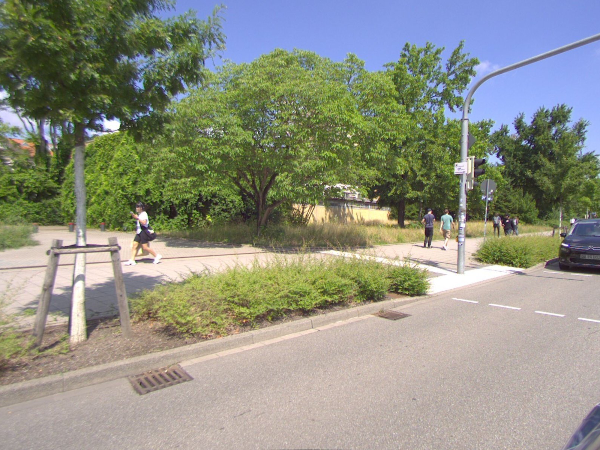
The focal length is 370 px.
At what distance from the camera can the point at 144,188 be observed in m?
20.2

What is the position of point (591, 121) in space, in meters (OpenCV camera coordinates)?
(43.99, -15.06, 54.90)

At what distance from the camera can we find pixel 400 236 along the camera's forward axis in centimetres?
1904

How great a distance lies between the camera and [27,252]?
1150 centimetres

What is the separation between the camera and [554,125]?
189 feet

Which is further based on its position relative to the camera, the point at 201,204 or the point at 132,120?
the point at 201,204

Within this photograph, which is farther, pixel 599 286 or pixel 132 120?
pixel 599 286

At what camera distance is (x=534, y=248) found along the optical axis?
40.0ft

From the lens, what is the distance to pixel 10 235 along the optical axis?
12.9 m

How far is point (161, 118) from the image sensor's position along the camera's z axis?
4476mm

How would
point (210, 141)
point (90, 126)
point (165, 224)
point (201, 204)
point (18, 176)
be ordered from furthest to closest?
point (18, 176), point (201, 204), point (165, 224), point (210, 141), point (90, 126)

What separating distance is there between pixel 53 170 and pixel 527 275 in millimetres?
33637

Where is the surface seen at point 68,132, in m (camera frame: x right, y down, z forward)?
(-2.60, -1.00, 4.24)

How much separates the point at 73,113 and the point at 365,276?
511cm

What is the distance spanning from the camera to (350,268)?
280 inches

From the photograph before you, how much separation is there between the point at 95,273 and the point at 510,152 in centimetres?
6172

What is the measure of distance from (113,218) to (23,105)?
65.3 ft

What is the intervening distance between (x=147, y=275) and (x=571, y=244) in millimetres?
12031

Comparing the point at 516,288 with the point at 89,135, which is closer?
the point at 89,135

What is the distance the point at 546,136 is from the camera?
52.7 meters

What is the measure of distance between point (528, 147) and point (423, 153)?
41.5m

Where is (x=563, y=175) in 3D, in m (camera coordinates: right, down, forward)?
(13.87, -2.49, 19.25)

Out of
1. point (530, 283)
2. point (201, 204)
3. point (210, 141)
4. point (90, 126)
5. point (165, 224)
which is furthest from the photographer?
point (201, 204)
